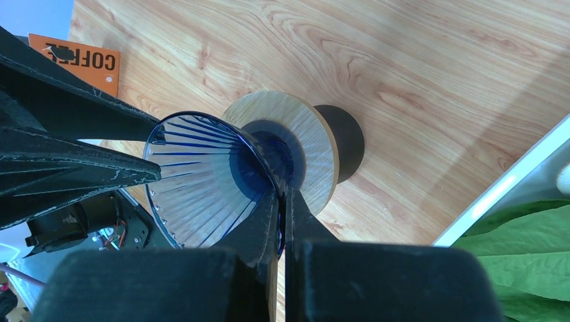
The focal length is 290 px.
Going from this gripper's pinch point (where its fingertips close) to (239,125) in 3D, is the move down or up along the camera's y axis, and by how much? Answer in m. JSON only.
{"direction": "up", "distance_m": 0.043}

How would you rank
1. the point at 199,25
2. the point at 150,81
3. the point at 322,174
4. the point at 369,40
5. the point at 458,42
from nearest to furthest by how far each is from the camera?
the point at 322,174 < the point at 458,42 < the point at 369,40 < the point at 199,25 < the point at 150,81

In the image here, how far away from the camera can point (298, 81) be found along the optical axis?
0.337m

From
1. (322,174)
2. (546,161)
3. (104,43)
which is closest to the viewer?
(322,174)

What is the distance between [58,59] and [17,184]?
379 mm

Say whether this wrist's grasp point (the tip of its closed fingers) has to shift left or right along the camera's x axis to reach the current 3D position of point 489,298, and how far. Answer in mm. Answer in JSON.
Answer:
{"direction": "right", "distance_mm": 28}

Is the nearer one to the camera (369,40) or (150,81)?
(369,40)

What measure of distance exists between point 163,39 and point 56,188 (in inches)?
14.11

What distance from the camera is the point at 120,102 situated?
0.142 m

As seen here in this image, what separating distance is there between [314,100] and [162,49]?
25.9 centimetres

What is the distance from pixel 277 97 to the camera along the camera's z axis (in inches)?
7.53

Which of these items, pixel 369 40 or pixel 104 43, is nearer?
pixel 369 40

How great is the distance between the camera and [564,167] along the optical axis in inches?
8.02

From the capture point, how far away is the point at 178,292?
3.1cm

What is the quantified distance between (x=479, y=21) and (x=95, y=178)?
1.028ft

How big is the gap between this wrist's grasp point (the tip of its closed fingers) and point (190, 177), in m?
0.063

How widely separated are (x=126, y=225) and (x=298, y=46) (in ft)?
1.426

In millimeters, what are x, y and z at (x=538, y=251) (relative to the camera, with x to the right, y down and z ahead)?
(179, 64, 200)

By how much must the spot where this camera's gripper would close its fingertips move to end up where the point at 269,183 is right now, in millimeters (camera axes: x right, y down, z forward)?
(-3, -1, 54)

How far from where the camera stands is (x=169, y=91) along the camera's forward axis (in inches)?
17.18

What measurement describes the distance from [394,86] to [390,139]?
54 millimetres

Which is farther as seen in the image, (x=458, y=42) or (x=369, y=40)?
(x=369, y=40)

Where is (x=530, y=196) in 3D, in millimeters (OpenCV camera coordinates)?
(202, 31, 233)

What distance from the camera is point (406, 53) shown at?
11.03 inches

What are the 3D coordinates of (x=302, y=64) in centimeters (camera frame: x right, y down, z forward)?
(2.3, -11.0, 33.2)

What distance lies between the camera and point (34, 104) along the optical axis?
0.124m

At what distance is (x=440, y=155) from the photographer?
27.9cm
